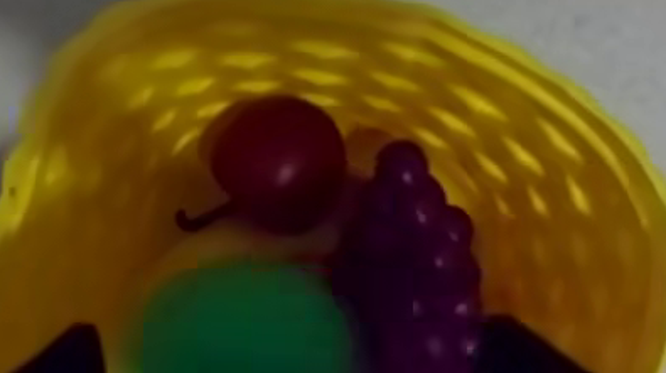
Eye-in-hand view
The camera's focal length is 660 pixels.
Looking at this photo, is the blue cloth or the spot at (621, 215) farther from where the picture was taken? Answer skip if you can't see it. skip
